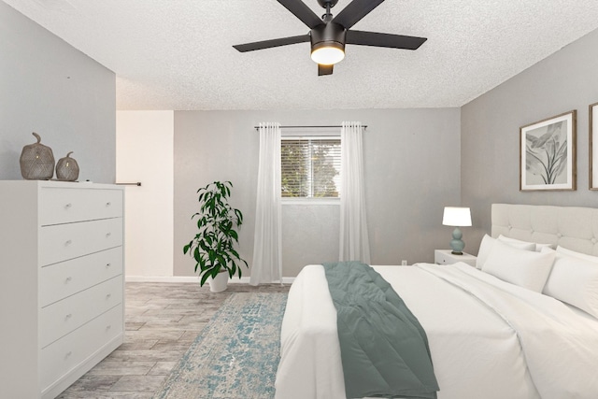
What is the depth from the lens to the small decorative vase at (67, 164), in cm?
229.9
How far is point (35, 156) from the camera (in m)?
2.104
